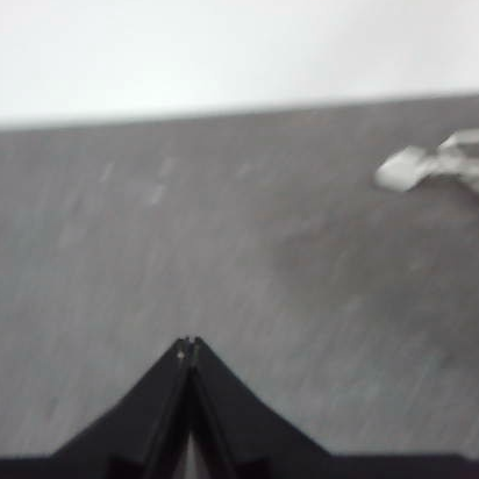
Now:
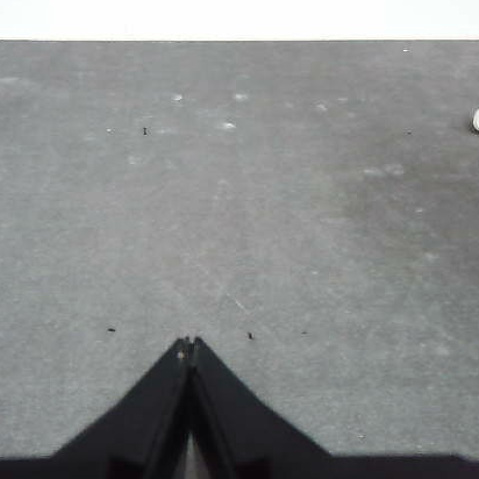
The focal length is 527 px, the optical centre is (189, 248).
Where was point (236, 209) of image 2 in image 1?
[171, 274]
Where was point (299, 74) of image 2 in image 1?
[218, 145]
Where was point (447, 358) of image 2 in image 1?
[378, 395]
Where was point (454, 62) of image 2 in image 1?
[354, 125]
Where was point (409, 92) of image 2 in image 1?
[318, 154]
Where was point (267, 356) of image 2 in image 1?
hidden
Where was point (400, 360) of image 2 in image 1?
[336, 402]
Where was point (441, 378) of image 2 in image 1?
[375, 414]
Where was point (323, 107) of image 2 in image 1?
[242, 174]
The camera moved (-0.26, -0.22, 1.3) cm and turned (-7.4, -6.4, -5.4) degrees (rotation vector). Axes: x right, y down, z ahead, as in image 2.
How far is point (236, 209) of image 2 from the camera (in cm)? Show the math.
Match in image 1: (171, 274)
Lens distortion: small
Corrected for the turn = (171, 274) rotated by (7.4, 6.4, 5.4) degrees = (231, 207)
Shift in x = 231 − 236 = -5 px, too small to triangulate
Depth ≈ 36.3 cm
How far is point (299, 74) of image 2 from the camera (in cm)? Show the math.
Match in image 1: (218, 145)
Lens distortion: small
Corrected for the turn = (218, 145) rotated by (7.4, 6.4, 5.4) degrees = (293, 76)
Shift in x = 293 − 299 = -6 px, too small to triangulate
Depth ≈ 57.8 cm
